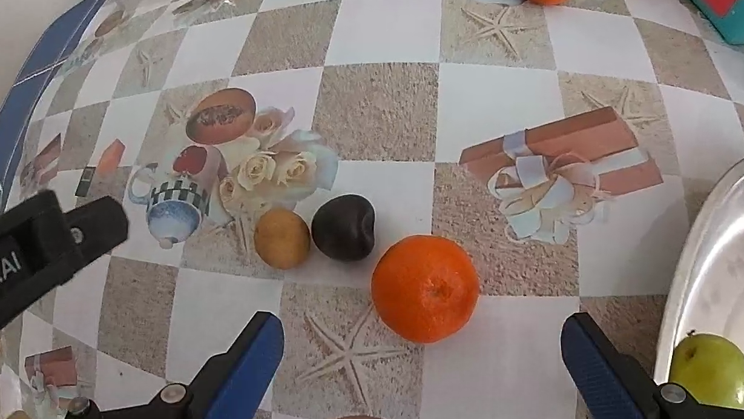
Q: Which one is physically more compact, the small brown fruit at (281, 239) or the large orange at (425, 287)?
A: small brown fruit
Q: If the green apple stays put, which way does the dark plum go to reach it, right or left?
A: right
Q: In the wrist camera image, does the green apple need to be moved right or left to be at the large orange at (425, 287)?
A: left
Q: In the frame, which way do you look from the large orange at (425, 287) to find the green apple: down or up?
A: down
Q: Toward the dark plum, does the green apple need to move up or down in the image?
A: up
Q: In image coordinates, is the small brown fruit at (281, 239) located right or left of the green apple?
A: left
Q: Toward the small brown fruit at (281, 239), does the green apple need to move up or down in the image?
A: up
